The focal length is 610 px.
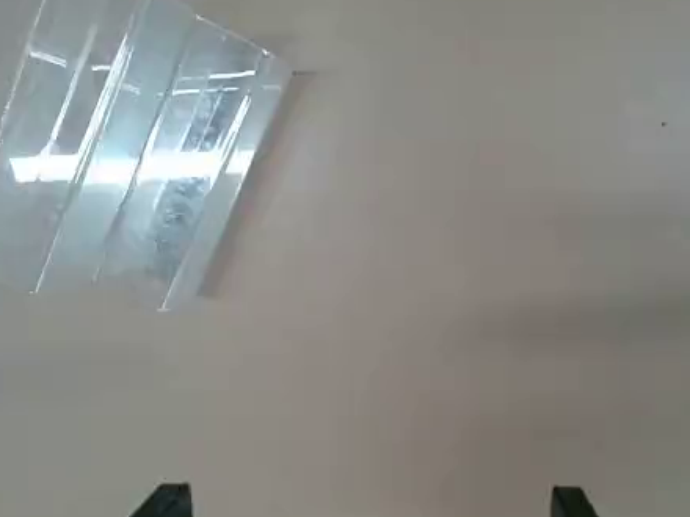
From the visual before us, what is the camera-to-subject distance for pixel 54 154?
0.527 metres

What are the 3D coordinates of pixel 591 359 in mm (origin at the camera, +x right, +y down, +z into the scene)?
(238, 97, 562)

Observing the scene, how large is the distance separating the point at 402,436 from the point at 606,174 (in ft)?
1.044

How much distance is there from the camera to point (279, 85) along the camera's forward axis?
57.3 cm

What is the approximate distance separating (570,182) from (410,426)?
28.1 cm

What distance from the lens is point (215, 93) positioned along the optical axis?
1.861 ft

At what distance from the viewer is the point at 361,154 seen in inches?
22.49

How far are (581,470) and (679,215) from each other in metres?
0.266

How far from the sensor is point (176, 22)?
0.543 meters

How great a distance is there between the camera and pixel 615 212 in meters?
0.545

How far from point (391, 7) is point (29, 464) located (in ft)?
1.907

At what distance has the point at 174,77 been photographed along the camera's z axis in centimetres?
54.6

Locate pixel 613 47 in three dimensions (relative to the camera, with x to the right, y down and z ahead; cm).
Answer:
(23.9, -18.8, 53.1)

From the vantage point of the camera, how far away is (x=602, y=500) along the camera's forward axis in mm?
574

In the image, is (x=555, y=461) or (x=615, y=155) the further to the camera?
(x=555, y=461)

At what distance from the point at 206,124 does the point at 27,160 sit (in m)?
0.146

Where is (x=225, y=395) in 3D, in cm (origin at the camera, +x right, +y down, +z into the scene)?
(-11.9, 13.8, 61.5)

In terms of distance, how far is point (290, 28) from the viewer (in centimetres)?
56.7

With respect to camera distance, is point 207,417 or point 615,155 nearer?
point 615,155

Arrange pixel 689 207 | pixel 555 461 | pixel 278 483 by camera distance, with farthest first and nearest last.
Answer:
pixel 278 483 → pixel 555 461 → pixel 689 207

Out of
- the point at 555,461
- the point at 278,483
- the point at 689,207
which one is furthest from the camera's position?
the point at 278,483

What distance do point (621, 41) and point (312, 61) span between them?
0.908 ft
